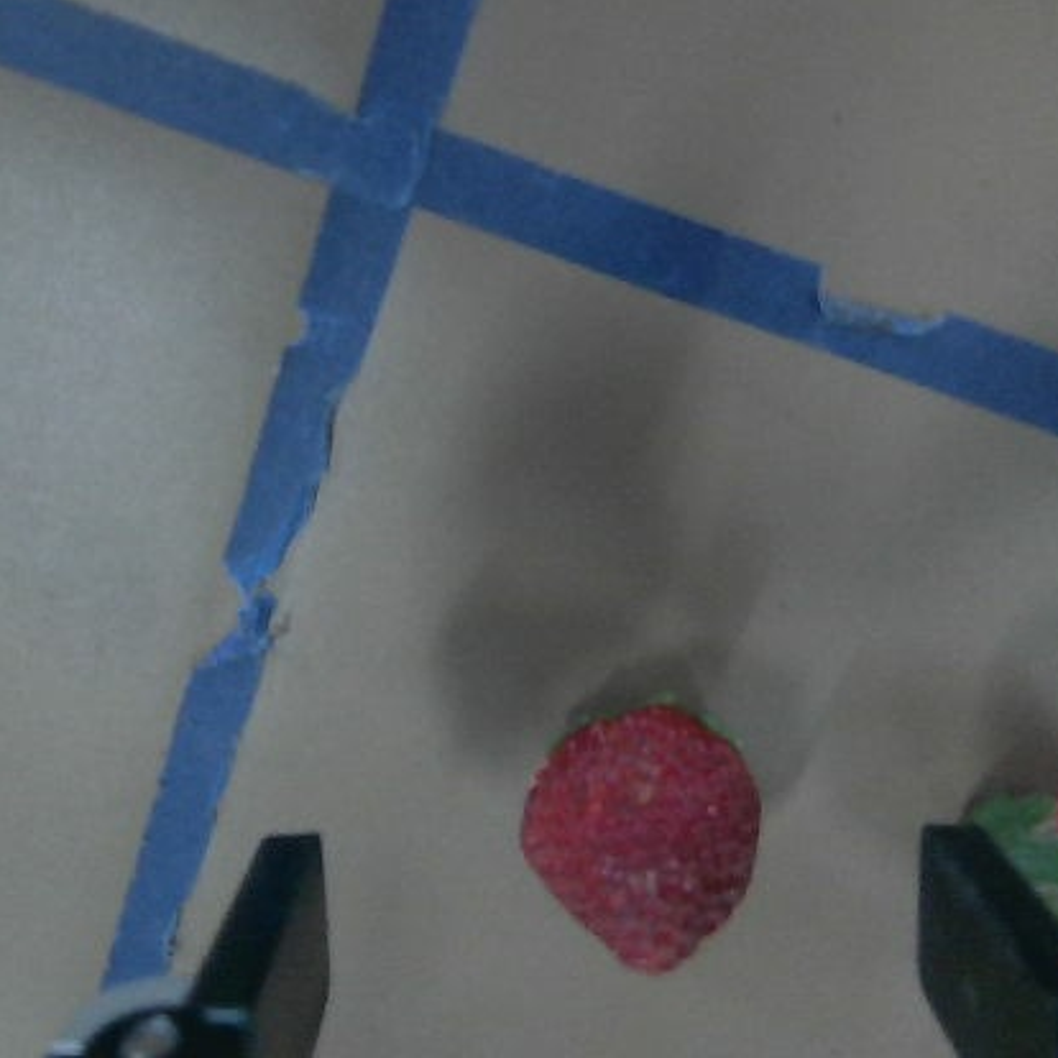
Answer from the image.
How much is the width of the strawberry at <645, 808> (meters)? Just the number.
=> 0.030
